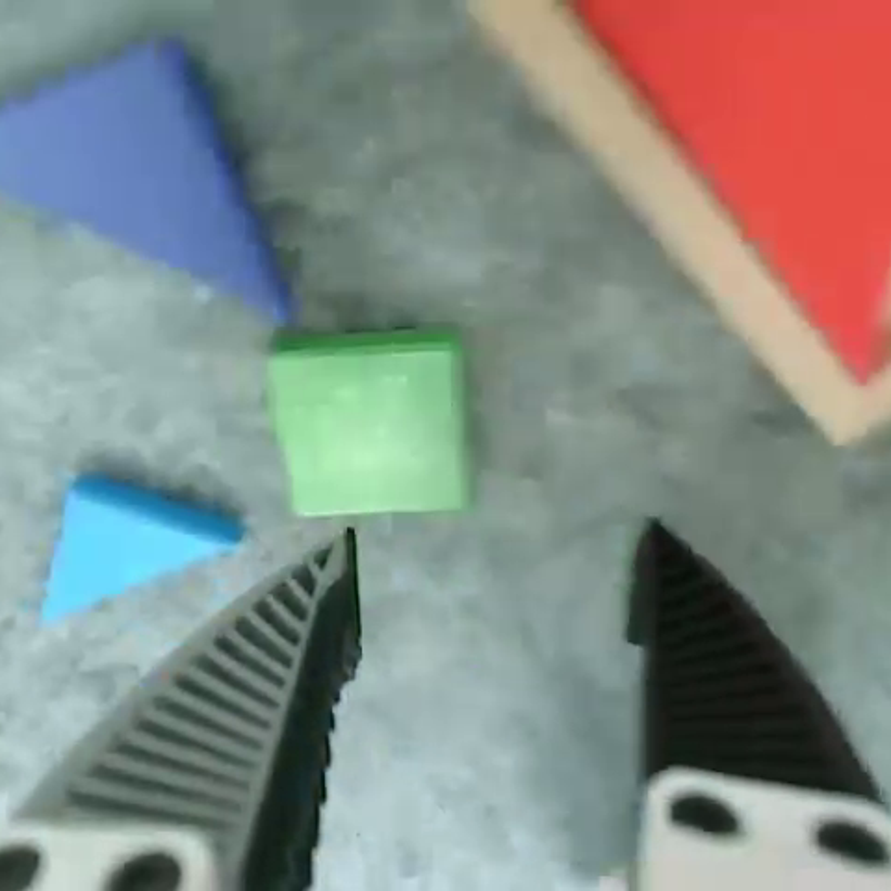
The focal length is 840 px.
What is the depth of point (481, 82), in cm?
14.3
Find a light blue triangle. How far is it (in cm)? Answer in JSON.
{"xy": [127, 542], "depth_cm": 16.6}
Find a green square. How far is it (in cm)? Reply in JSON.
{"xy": [368, 420], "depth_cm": 15.2}
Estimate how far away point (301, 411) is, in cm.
15.1
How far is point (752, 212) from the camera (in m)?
0.144
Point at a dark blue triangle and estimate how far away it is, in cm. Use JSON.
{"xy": [127, 156], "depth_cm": 13.6}
